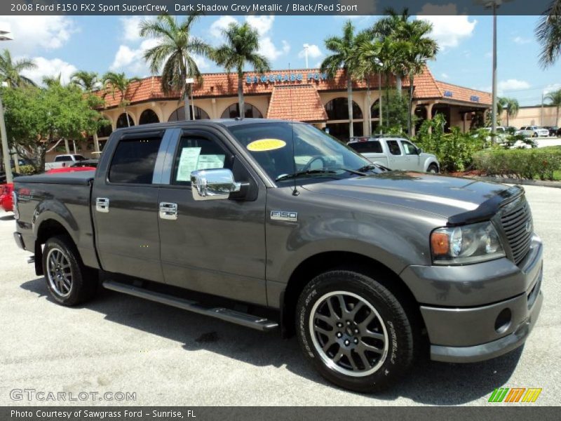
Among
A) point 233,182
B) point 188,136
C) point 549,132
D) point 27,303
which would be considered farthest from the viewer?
point 549,132

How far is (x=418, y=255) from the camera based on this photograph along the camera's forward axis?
2.80 meters

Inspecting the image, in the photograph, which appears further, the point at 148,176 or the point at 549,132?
the point at 549,132

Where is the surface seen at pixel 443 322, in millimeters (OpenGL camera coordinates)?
(982, -674, -2773)

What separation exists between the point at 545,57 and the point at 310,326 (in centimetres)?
2072

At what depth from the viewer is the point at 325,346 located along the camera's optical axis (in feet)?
10.7

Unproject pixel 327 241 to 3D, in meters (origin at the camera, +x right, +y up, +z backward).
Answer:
(0.32, -0.21, -3.11)

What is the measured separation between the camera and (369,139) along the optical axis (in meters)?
16.2

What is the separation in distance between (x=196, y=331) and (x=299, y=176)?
76.3 inches

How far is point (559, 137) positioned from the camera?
58.5m

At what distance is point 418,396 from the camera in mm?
3123

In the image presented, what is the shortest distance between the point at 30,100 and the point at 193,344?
30995 mm

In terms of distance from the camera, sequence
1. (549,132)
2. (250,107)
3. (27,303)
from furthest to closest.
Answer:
(549,132) > (250,107) > (27,303)

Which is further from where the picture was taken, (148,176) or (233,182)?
(148,176)

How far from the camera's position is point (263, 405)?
3137mm

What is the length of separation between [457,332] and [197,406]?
1.80 metres

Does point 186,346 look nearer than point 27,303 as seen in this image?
Yes

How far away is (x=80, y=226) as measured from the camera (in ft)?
16.1

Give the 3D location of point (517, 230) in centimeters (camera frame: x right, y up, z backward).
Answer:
(164, -14, -317)

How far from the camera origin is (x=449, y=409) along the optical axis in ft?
9.73

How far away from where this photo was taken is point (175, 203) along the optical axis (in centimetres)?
396

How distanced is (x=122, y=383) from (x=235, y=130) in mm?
2217

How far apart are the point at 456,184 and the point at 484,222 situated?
2.23 feet
